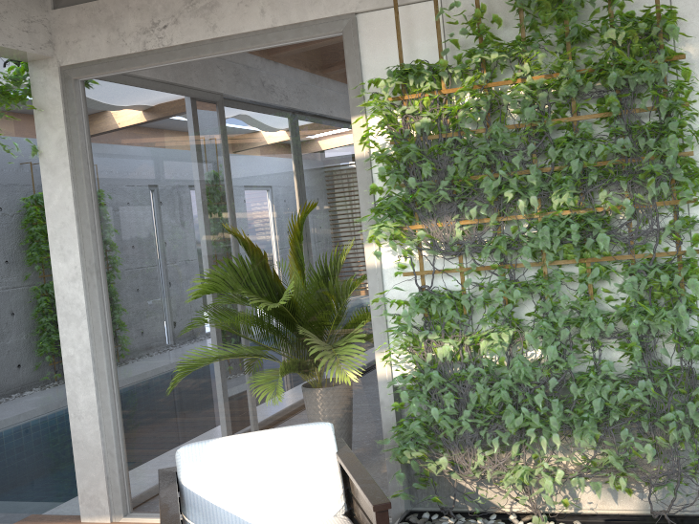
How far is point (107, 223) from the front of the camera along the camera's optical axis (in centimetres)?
497

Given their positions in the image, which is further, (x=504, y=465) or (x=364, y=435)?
(x=364, y=435)

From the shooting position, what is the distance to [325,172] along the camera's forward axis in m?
4.44

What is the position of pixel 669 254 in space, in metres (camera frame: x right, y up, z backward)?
(1.42, 0.03, -3.68)

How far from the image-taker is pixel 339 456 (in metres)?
3.58

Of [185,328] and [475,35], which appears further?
[185,328]

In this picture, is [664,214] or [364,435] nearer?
[664,214]

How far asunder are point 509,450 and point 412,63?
200cm

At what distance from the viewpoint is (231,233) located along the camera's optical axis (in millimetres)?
4677

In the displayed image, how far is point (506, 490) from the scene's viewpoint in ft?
14.0

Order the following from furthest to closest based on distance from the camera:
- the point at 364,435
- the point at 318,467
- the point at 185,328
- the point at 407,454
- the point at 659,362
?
the point at 185,328 > the point at 364,435 > the point at 407,454 > the point at 659,362 > the point at 318,467

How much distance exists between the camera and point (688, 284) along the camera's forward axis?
3.57 meters

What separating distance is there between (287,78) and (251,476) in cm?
208

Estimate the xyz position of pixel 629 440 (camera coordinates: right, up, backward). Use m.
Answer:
(1.25, -0.80, -3.72)

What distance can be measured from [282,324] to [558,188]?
5.49 feet

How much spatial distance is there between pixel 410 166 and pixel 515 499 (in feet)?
5.51

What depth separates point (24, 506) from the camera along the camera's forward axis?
592 cm

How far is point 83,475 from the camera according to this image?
16.8 ft

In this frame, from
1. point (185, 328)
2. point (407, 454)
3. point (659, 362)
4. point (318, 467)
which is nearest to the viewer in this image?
point (318, 467)

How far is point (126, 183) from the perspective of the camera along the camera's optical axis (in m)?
4.90

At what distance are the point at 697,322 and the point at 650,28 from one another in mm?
1340

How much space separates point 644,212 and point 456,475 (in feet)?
5.06

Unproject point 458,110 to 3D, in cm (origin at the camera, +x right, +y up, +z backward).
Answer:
(52, 72, -398)
